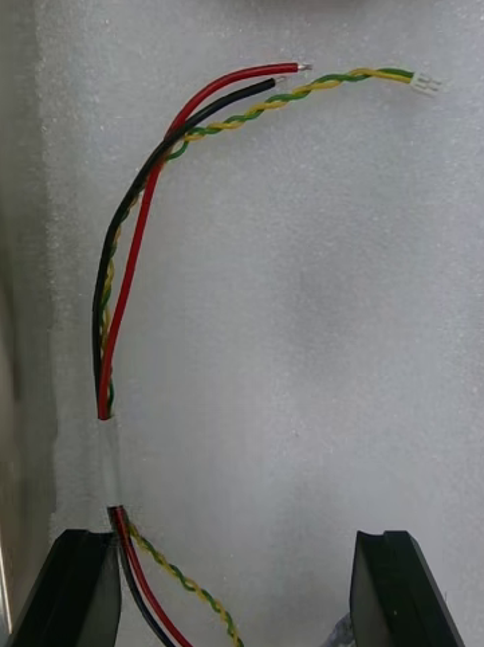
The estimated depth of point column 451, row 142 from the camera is 11 cm.
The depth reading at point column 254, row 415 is 13 cm.
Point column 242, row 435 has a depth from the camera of 14 cm.
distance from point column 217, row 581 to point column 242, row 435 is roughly 4 cm
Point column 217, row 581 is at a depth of 15 cm.
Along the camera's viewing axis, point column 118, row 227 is 12 cm out.
